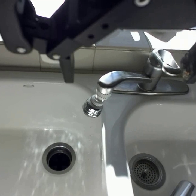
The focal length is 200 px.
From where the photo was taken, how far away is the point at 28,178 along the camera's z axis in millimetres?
389

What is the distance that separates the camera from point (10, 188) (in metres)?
0.375

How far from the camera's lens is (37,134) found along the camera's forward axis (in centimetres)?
45.4

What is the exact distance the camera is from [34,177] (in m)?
0.391

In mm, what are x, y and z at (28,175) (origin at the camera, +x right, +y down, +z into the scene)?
(-138, 154, 393)

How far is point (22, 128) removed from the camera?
1.511ft

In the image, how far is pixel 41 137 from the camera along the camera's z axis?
1.475ft

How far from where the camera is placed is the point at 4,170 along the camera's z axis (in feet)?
1.295

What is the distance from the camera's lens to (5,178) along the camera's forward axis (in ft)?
1.264

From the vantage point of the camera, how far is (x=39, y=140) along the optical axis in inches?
17.53
